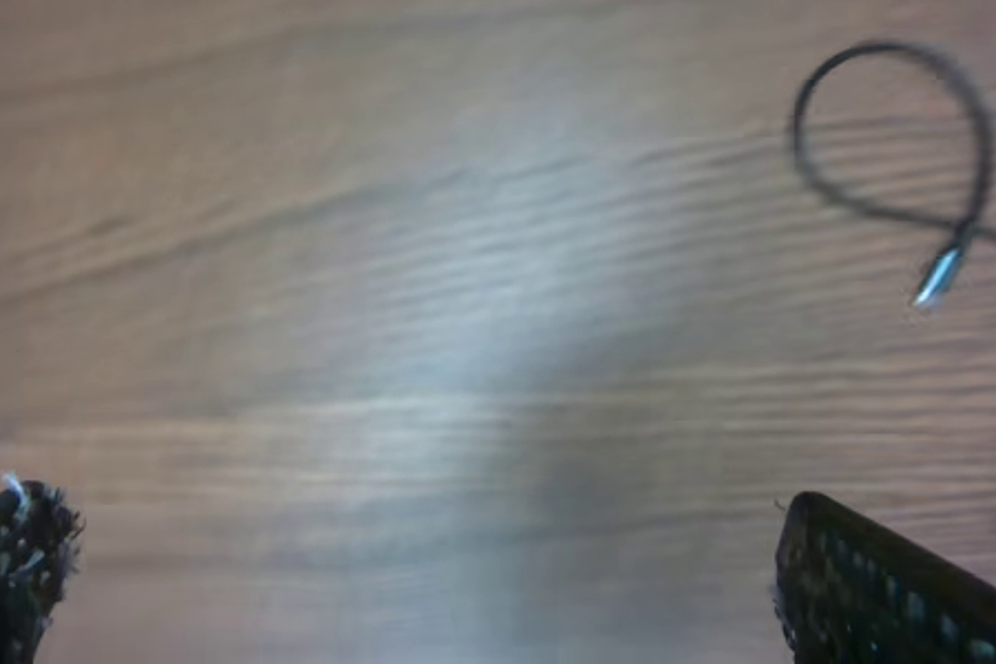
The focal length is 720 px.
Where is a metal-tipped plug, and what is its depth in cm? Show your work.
Location: (943, 266)
Edges: (926, 306), (954, 244)
Span in the image = √((954 − 926)² + (306 − 244)²) = 68 px
True span ≈ 3.5 cm
Distance from the camera = focal length × true span ÷ span in the image = 720 × 3.5 ÷ 68 = 37.1 cm
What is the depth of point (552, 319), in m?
0.384
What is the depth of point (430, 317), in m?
0.393
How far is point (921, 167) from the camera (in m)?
0.366
